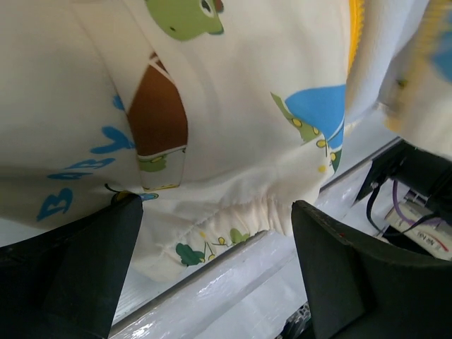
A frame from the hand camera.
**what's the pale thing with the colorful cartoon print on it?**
a piece of printed fabric

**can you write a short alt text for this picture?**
a close-up from a gripper's camera of cream fabric with a cartoon print, with dark gripper fingers at the bottom.

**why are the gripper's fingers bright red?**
they aren't red, they're black.

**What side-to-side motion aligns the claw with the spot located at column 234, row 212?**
Right 1.1 cm

